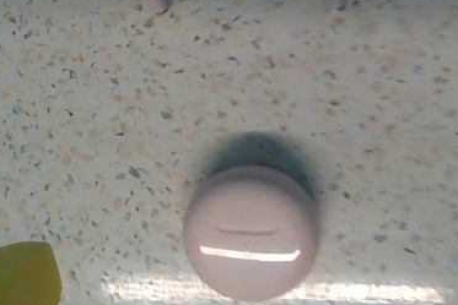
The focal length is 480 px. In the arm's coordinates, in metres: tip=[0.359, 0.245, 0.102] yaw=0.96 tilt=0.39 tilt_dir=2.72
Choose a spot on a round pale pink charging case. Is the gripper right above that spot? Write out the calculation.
Round pale pink charging case: at (252, 224)
Where the gripper would land: (312, 163)
Gap right in the picture ≈ -0.020 m
Gap up in the picture ≈ -0.017 m
Picture right, in the arm's axes = (cos(yaw), sin(yaw)) = (cos(0.96), sin(0.96)) = (0.574, 0.819)
Picture up, in the arm's axes = (-sin(yaw), cos(yaw)) = (-0.819, 0.574)
Move = gap right × picture right + gap up × picture up = -0.020 × (0.574, 0.819) + (-0.017) × (-0.819, 0.574) = (0.002, -0.026) m
New position = tip + move = (0.359, 0.245) + (0.002, -0.026) = (0.361, 0.219) m
Distance to move = √(0.002² + (-0.026)²) = 0.026 m
Lined up (within 0.02 m)? 0.026 ≥ 0.02, so no
